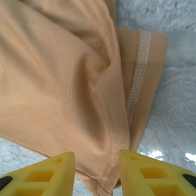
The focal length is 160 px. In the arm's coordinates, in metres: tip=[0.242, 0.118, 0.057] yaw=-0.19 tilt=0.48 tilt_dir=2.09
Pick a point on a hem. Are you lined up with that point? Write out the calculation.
Hem: at (139, 78)
Where the gripper would land: (111, 138)
Gap right in the image ≈ 0.021 m
Gap up in the image ≈ 0.047 m
Image right, in the arm's axes = (cos(yaw), sin(yaw)) = (cos(-0.19), sin(-0.19)) = (0.982, -0.189)
Image up, in the arm's axes = (-sin(yaw), cos(yaw)) = (0.189, 0.982)
Move = gap right × image right + gap up × image up = 0.021 × (0.982, -0.189) + 0.047 × (0.189, 0.982) = (0.030, 0.042) m
New position = tip + move = (0.242, 0.118) + (0.030, 0.042) = (0.272, 0.160) m
Distance to move = √(0.030² + 0.042²) = 0.052 m
Lined up (within 0.02 m)? 0.052 ≥ 0.02, so no
